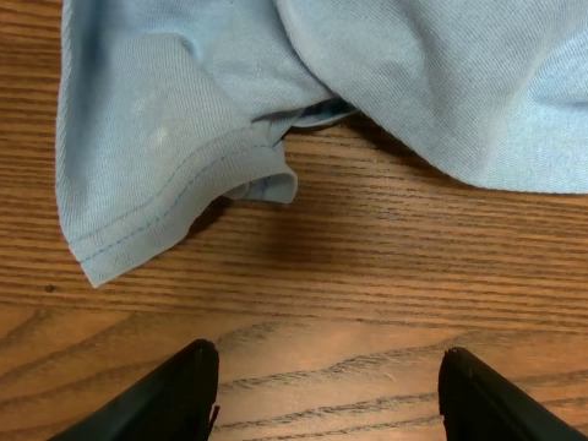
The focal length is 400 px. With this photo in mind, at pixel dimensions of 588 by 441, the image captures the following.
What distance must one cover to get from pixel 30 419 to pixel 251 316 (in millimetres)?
89

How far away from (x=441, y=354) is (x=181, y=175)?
0.107 m

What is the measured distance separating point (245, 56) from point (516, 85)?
0.253ft

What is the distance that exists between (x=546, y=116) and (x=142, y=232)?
0.431 ft

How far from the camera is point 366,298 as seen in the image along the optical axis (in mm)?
140

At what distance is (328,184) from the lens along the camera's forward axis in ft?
0.451

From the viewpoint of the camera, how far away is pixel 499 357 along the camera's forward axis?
13.8 cm

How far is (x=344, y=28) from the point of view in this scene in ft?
0.347

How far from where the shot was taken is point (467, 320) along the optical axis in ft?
0.453

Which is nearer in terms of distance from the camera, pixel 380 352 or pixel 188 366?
pixel 188 366

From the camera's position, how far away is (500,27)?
9.6cm

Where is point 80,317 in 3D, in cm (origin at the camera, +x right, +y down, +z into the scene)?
(-7.5, 3.5, 14.8)

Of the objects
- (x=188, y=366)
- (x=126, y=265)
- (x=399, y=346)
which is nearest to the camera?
(x=188, y=366)

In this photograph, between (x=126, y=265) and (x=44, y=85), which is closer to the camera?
(x=126, y=265)

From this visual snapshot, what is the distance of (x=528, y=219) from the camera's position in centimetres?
13.3

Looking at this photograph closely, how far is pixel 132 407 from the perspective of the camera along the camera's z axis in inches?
2.54

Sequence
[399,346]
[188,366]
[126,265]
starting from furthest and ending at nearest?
[399,346], [126,265], [188,366]

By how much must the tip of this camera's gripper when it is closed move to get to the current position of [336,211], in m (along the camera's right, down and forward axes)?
(0.007, -0.037, 0.043)

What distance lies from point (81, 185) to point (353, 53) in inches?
3.32

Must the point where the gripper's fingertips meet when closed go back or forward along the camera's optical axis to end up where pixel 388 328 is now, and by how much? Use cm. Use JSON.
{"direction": "forward", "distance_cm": 4.5}

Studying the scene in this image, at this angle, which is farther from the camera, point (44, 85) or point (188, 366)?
point (44, 85)

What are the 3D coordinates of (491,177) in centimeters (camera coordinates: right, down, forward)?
(6.2, -1.4, 11.8)

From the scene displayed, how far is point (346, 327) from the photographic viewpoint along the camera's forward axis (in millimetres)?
141

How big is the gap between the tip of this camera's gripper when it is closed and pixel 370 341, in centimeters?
5.1

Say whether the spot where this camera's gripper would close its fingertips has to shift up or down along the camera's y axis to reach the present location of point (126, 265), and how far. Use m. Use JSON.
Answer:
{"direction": "up", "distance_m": 0.021}

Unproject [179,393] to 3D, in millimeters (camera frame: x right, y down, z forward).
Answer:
(-21, 32, 75)
